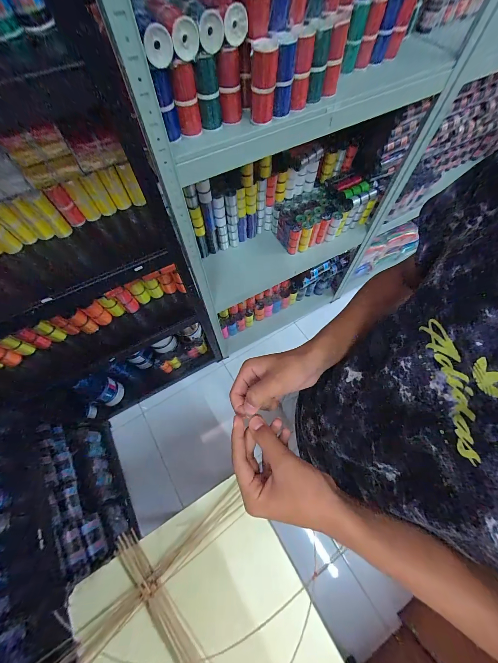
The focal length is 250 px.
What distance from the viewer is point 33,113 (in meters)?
0.441

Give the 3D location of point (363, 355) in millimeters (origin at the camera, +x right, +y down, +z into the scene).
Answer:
(148, 31, 321)

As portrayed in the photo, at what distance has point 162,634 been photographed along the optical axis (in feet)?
1.466

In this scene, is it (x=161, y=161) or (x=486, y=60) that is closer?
(x=161, y=161)

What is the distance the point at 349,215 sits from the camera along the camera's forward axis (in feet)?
3.247

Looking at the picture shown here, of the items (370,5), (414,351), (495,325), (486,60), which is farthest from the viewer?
(486,60)

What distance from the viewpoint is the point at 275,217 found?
3.392 ft

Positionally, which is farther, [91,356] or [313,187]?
[91,356]

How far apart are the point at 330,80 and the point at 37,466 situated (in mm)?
1364

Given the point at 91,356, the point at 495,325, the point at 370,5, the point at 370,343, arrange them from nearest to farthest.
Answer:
the point at 495,325
the point at 370,343
the point at 370,5
the point at 91,356

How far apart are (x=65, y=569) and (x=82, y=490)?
0.273 metres

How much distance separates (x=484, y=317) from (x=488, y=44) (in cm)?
92.8

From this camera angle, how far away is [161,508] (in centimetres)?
125.2

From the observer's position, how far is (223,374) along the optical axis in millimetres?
1480

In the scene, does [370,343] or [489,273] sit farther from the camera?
[370,343]

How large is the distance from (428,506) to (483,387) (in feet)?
0.381

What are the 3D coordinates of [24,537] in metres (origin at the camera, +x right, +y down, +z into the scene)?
(-0.620, 0.569, 0.688)

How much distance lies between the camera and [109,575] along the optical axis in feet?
1.603

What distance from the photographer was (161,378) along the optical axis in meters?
1.358

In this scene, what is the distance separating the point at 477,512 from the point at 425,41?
1.063m

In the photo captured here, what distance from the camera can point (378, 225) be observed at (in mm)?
1083

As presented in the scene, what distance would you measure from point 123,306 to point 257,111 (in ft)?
2.324

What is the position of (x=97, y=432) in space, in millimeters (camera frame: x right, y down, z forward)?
(-727, 485, 1193)
